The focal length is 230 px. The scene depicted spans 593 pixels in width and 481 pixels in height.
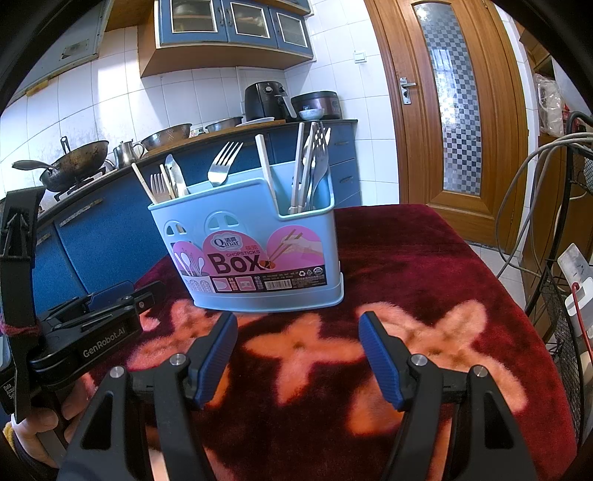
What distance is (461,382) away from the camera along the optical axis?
6.2 cm

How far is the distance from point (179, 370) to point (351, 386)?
0.123m

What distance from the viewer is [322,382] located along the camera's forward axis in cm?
15.0

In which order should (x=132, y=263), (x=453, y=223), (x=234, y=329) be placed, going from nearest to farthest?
(x=234, y=329) → (x=132, y=263) → (x=453, y=223)

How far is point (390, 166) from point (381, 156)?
8.8 centimetres

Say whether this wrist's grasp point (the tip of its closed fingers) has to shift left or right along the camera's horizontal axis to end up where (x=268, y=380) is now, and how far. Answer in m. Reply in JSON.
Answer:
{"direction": "left", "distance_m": 0.024}

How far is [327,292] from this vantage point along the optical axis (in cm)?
22.9

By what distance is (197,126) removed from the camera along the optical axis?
104.6 cm

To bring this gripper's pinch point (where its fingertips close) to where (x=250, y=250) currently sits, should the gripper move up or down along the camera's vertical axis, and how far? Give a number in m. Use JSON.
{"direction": "up", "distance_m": 0.043}

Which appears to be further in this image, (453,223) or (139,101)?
(453,223)

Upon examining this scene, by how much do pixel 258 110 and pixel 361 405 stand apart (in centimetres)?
129.6

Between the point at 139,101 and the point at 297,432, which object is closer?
the point at 297,432

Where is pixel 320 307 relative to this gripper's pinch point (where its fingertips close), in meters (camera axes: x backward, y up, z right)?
(-0.104, -0.016, 0.023)

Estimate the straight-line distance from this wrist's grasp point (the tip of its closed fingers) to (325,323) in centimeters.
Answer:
8.6

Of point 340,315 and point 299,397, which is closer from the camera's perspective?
point 299,397

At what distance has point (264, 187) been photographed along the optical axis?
0.172 m

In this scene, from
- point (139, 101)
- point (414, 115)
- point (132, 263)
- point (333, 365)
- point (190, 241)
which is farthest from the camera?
point (414, 115)

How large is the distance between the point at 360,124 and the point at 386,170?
359 millimetres

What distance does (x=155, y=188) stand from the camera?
0.715ft

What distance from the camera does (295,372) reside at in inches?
6.36

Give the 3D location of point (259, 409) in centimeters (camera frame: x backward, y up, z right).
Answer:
(-13.6, -11.0, -2.7)

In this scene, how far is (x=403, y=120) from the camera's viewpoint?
1102mm

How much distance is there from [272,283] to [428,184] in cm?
140.7

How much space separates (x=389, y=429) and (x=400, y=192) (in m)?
1.530

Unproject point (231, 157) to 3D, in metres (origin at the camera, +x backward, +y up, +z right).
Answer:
(-0.236, 0.114, -0.075)

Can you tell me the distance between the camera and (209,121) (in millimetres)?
1093

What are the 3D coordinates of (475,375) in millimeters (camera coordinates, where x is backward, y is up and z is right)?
(-58, -46, 69)
